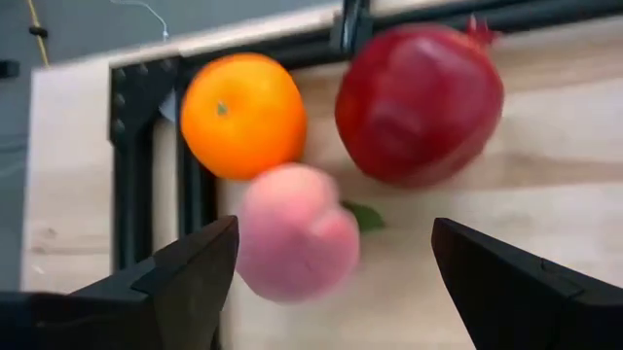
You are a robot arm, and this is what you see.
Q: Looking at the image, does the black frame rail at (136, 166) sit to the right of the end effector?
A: no
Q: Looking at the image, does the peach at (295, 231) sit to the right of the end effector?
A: no
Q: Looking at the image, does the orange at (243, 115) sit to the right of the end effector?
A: no
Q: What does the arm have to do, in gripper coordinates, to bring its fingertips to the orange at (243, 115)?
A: left by 4.8 cm, up by 2.9 cm and forward by 7.3 cm
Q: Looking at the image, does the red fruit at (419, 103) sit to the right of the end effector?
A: yes
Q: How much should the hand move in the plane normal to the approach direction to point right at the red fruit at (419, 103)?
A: right by 3.6 cm and up by 3.9 cm
